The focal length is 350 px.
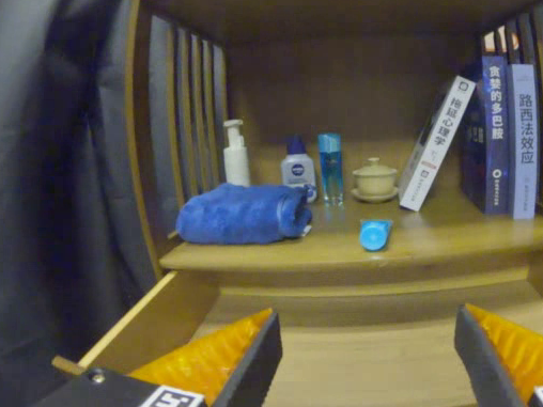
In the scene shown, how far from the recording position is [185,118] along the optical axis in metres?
0.521

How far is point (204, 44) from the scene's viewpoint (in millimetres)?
564

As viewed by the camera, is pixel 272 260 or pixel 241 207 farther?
pixel 241 207

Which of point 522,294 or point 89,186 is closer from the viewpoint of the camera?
point 522,294

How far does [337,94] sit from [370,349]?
0.533 meters

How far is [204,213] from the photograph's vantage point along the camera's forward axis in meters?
0.463

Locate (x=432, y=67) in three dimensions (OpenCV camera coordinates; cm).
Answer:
(30.9, -31.6, 59.8)

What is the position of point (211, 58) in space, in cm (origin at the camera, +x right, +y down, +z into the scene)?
(-12.5, -29.5, 58.5)

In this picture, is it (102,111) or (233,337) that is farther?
(102,111)

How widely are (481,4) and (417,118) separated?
302 mm

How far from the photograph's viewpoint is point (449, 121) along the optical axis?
0.464 metres

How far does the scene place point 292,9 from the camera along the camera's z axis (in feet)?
1.464

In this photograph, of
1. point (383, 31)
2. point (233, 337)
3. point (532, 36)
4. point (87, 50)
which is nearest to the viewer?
point (233, 337)

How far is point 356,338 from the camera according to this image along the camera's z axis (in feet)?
1.289

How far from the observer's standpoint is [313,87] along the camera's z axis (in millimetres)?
661

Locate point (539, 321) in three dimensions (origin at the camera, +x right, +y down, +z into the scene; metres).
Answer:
(0.320, 0.183, 0.322)

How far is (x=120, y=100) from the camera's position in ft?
2.437

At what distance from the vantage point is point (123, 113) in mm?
748

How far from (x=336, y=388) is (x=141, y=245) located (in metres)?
0.634

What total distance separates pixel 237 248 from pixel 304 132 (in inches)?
13.64

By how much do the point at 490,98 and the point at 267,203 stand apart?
353mm

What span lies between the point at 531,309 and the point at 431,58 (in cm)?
56.7

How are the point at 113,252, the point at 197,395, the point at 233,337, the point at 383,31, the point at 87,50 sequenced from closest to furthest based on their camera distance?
the point at 197,395 → the point at 233,337 → the point at 383,31 → the point at 87,50 → the point at 113,252
